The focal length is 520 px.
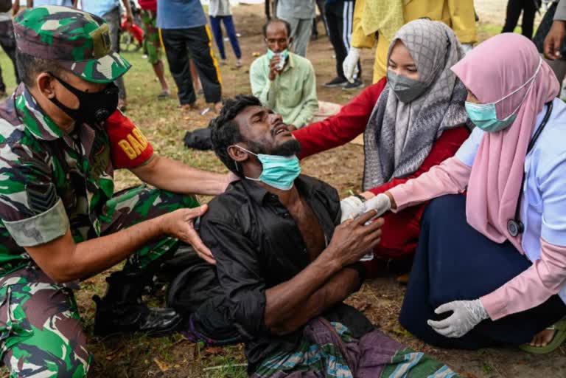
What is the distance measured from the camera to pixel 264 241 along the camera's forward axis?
2260 millimetres

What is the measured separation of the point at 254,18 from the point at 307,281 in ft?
50.5

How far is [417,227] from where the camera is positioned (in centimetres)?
296

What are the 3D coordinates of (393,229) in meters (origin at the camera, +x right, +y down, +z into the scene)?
(0.65, 0.23, 3.03)

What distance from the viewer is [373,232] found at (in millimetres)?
2285

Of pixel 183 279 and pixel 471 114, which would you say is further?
pixel 183 279

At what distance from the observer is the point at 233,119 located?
236cm

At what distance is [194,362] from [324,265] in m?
0.97

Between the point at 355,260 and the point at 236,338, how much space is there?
85 centimetres

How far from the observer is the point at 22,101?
2.24 metres

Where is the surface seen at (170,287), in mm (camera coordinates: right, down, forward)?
(-632, 553, 2916)

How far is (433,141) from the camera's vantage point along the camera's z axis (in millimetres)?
3068

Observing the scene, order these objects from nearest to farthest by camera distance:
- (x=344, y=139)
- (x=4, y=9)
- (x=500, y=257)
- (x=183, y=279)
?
(x=500, y=257), (x=183, y=279), (x=344, y=139), (x=4, y=9)

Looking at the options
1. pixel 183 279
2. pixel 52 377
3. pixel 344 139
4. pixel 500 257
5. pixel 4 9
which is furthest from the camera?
pixel 4 9

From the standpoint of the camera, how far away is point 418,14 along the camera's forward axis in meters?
4.08

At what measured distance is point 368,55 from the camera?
1052cm

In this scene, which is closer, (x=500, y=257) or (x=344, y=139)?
(x=500, y=257)

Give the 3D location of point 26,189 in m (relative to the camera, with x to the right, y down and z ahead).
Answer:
(-1.04, 0.00, 2.12)

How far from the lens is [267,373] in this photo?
2.20 meters

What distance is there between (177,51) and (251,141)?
4.66 metres

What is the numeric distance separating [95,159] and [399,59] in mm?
1771

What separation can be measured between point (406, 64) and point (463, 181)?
0.75 m

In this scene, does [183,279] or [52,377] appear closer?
[52,377]
